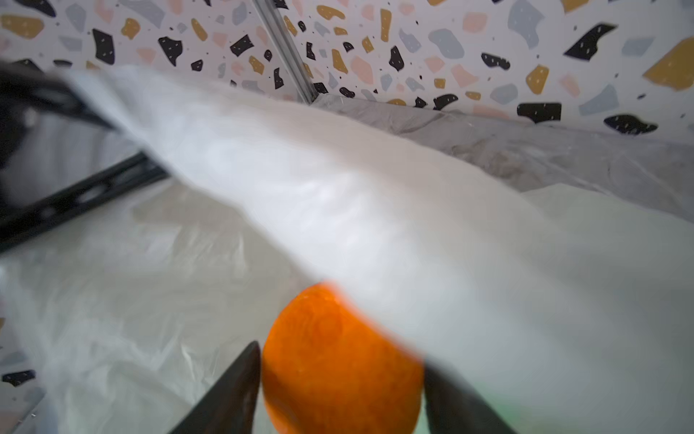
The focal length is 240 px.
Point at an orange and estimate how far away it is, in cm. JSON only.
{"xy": [337, 383], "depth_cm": 7.0}
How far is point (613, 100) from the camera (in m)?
0.31
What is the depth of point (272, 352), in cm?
7.7
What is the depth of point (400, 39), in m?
0.42
